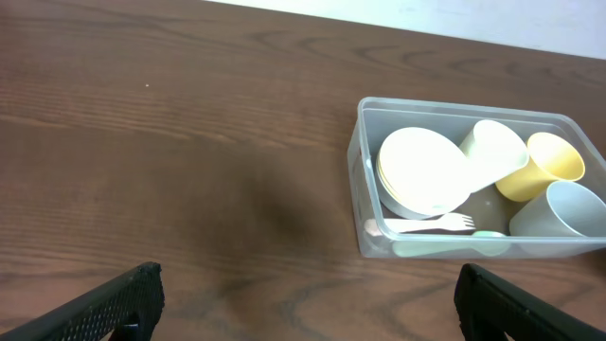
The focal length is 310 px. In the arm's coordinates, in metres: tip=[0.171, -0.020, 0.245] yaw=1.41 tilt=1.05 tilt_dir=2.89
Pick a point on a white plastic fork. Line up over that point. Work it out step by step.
White plastic fork: pixel (453, 222)
Spot straight below the gripper: below the image
Offset right in the image: about 0.241 m
Offset up in the image: about 0.150 m
Image right, in the arm's axes = (cos(yaw), sin(yaw)) = (cos(1.41), sin(1.41)) = (0.160, 0.987)
Image up, in the arm's axes = (-sin(yaw), cos(yaw)) = (-0.987, 0.160)
Move = offset right * image right + offset up * image up = 0.241 * (0.160, 0.987) + 0.150 * (-0.987, 0.160) = (-0.109, 0.262) m
New position = tip + move = (0.171, -0.020) + (-0.109, 0.262) = (0.062, 0.242) m
Length of the move = sqrt((-0.109)^2 + 0.262^2) = 0.284 m
Lined up to begin with (within 0.02 m)? 0.284 >= 0.02, so no
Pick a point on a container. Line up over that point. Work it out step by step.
Container: pixel (385, 115)
Spot straight below the gripper: below the image
Offset right in the image: about 0.132 m
Offset up in the image: about 0.255 m
Image right, in the arm's axes = (cos(yaw), sin(yaw)) = (cos(1.41), sin(1.41)) = (0.160, 0.987)
Image up, in the arm's axes = (-sin(yaw), cos(yaw)) = (-0.987, 0.160)
Move = offset right * image right + offset up * image up = 0.132 * (0.160, 0.987) + 0.255 * (-0.987, 0.160) = (-0.231, 0.171) m
New position = tip + move = (0.171, -0.020) + (-0.231, 0.171) = (-0.060, 0.151) m
Length of the move = sqrt((-0.231)^2 + 0.171^2) = 0.287 m
Lined up to begin with (within 0.02 m)? 0.287 >= 0.02, so no
